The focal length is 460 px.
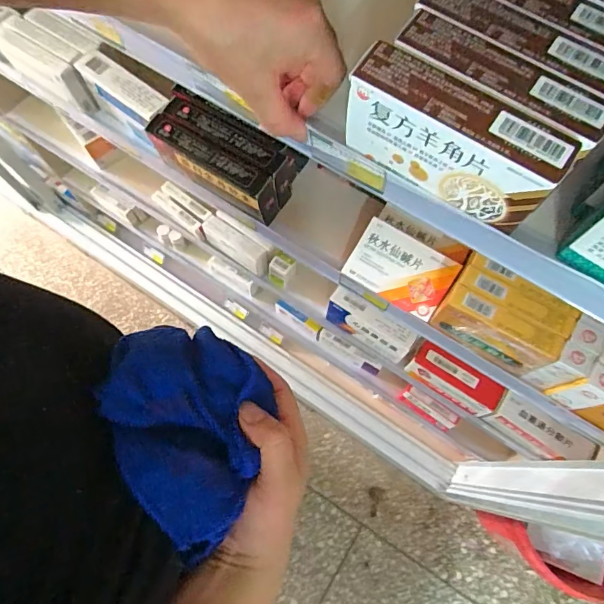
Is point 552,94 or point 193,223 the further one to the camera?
point 193,223

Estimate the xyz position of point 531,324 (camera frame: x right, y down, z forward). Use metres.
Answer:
(0.226, 0.022, 0.450)

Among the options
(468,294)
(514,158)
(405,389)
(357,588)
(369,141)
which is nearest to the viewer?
(514,158)

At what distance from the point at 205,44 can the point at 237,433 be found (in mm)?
247

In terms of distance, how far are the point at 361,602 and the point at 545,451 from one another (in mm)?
697

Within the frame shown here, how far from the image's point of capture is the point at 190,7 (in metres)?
0.268

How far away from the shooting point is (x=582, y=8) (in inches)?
11.74

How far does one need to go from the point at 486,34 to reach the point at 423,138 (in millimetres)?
80

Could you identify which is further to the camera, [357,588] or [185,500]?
[357,588]

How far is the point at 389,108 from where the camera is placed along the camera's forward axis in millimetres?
281

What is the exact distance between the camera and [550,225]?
331 mm

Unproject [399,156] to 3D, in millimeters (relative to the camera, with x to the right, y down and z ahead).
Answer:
(67, -100, 316)

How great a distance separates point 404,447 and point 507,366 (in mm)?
693

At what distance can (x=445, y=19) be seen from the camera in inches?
11.54

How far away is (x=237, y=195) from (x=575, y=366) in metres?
0.391

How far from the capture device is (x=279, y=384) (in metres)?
0.346

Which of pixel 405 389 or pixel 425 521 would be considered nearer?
pixel 405 389

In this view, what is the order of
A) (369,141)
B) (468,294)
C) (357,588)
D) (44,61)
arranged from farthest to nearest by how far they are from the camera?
1. (357,588)
2. (44,61)
3. (468,294)
4. (369,141)

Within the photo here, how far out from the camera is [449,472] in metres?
1.079

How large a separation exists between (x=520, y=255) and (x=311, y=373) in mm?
905

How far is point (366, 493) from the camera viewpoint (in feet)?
3.855

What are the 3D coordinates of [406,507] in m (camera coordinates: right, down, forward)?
(0.264, 0.522, 1.158)

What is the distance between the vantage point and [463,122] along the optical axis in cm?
26.5
